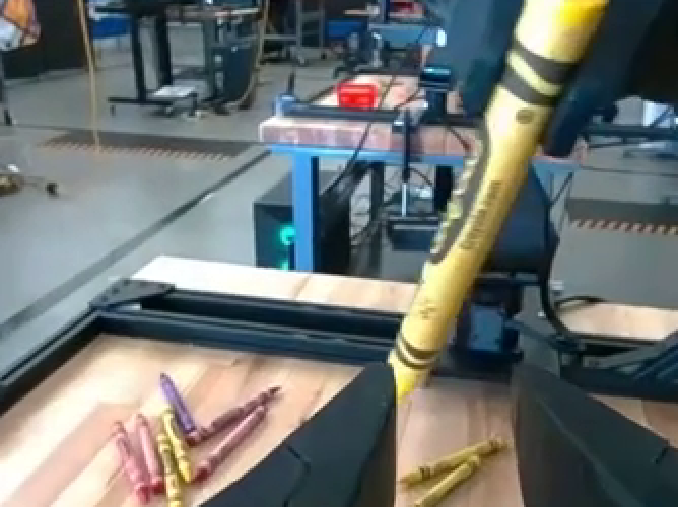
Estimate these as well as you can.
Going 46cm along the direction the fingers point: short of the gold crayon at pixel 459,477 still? no
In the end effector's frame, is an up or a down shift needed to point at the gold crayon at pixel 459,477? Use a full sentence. In the tool frame, the vertical direction toward the gold crayon at pixel 459,477 is down.
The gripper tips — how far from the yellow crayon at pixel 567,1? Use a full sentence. Measured from the fingertips, the yellow crayon at pixel 567,1 is 0.062m away.
